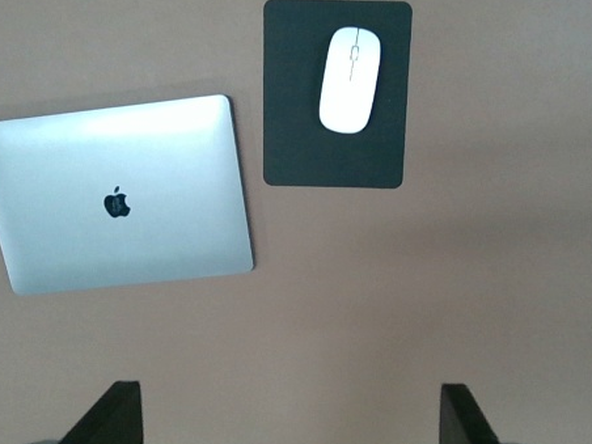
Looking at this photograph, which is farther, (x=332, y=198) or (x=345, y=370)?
(x=345, y=370)

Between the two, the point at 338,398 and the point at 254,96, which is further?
the point at 338,398

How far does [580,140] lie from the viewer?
0.575 meters

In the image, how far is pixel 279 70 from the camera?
57.6 cm

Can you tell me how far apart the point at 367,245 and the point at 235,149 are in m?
0.195

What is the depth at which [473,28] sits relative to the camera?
0.554 m

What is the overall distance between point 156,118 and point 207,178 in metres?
0.089

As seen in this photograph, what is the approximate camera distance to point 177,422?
27.10 inches

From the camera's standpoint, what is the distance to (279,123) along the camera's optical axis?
59.0 centimetres

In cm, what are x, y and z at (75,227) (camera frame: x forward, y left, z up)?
(62.6, 26.6, -0.6)

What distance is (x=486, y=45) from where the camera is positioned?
557mm

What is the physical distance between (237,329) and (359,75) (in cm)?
34.5

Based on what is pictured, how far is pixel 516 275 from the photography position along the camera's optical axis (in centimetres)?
61.7

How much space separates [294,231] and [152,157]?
18.7cm

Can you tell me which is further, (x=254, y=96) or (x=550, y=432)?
(x=550, y=432)

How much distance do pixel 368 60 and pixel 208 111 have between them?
0.188 metres

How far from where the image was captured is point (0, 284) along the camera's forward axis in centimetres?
65.5

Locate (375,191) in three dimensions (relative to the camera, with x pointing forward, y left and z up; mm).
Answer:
(603, -95, 36)

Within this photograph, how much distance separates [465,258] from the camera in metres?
0.615

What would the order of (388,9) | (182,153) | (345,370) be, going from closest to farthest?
1. (388,9)
2. (182,153)
3. (345,370)

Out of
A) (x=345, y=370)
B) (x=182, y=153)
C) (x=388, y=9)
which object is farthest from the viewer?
(x=345, y=370)

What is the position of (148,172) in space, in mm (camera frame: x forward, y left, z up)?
(604, 172, 59)

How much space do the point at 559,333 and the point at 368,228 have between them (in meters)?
0.284
